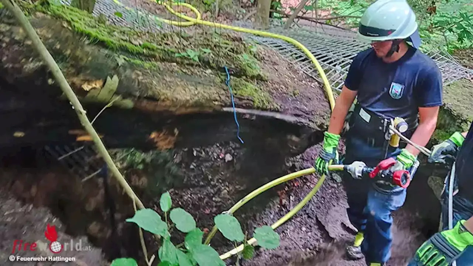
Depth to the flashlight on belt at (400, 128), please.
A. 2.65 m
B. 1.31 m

A

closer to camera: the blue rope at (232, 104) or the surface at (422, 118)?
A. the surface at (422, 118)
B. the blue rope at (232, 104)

A

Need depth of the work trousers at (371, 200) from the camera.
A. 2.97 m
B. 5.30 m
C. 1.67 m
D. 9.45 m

A

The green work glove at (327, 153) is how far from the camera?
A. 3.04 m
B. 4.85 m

A

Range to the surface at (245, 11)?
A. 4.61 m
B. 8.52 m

A

